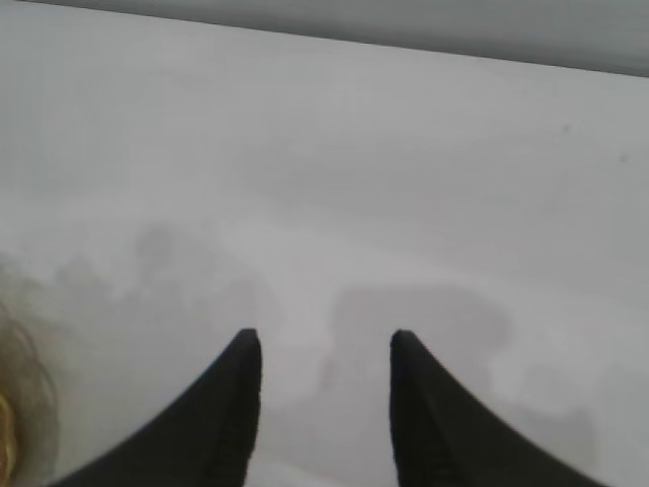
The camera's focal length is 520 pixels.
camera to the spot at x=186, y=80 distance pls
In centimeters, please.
It's about 31.5 cm away.

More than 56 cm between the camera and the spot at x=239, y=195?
No.

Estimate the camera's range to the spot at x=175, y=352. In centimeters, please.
Around 26.3 cm.

